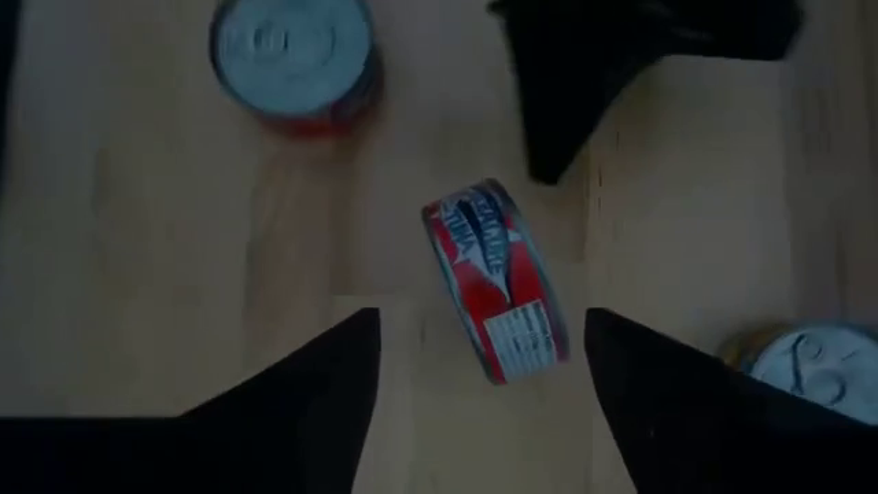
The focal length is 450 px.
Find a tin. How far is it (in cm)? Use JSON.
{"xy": [812, 358], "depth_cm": 20.2}
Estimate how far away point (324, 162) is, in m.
0.25
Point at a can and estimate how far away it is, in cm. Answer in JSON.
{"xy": [476, 231], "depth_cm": 15.8}
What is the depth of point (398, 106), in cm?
25.6
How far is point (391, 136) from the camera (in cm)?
25.4
